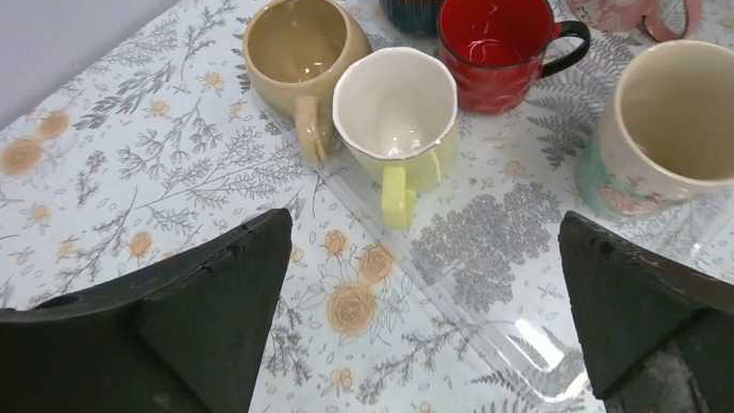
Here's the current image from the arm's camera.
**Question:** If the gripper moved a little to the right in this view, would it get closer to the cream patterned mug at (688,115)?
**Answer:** yes

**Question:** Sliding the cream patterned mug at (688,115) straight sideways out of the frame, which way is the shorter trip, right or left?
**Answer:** right

